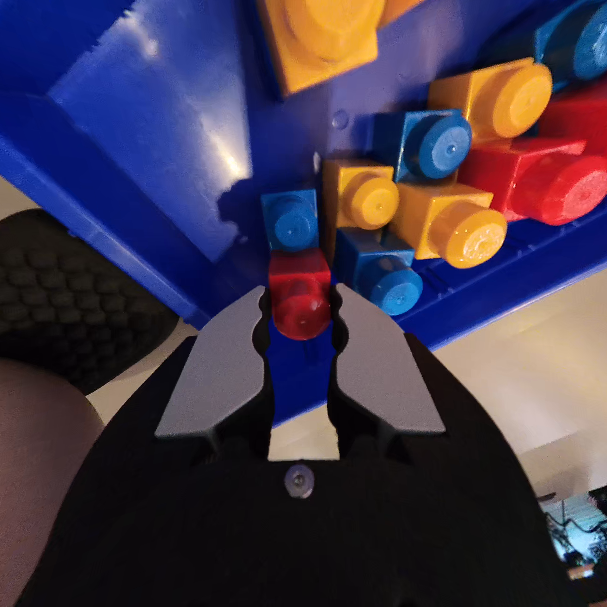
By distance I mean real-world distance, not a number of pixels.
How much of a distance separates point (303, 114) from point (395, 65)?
58mm

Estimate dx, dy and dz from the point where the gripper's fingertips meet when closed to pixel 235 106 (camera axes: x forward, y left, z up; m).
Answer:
(0.002, 0.038, 0.107)

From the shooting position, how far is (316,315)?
0.381 feet

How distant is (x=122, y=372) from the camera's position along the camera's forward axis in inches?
9.03

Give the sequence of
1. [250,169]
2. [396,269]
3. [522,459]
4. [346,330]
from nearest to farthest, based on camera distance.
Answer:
1. [346,330]
2. [396,269]
3. [250,169]
4. [522,459]

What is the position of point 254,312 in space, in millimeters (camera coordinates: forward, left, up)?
(106, 20, -4)

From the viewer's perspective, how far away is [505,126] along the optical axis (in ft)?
0.40

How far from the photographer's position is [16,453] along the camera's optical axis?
16.3cm

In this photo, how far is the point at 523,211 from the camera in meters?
0.12

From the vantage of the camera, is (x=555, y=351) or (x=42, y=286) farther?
(x=555, y=351)

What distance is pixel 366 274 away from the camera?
0.13 meters

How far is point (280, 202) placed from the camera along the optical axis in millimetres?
135

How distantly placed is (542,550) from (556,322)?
1.398ft

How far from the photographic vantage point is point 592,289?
314mm

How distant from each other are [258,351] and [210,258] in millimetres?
123

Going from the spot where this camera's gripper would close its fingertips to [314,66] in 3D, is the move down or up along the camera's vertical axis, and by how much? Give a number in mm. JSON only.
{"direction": "up", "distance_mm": 70}

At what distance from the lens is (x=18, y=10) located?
0.09 meters

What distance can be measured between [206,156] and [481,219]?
0.510 feet

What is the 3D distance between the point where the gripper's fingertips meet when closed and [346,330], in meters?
0.05

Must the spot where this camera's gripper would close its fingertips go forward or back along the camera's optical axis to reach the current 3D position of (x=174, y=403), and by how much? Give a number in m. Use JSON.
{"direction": "back", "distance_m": 0.076}

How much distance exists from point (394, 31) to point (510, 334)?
358 mm

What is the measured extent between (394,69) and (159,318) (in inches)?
9.06

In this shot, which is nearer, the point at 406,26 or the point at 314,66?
the point at 314,66

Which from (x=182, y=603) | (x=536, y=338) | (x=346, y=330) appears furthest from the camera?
(x=536, y=338)

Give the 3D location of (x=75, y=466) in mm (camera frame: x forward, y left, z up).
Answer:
(184, 164, -117)

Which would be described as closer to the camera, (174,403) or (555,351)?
(174,403)

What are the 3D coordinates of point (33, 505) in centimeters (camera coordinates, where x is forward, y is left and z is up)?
(15.6, 16.5, -12.4)
